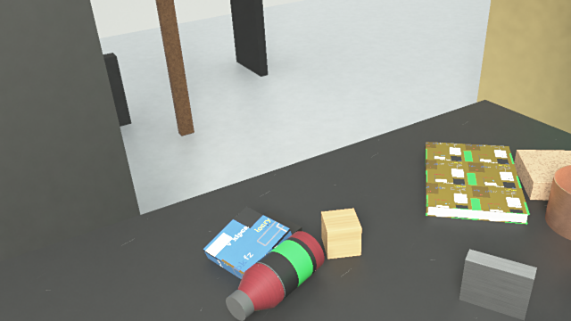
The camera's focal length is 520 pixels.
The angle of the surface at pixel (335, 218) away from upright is 90°.
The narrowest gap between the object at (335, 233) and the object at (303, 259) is 2.5 cm.
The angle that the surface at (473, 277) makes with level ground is 90°.
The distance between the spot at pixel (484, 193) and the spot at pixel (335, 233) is 24.4 cm.
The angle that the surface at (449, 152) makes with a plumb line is 90°.
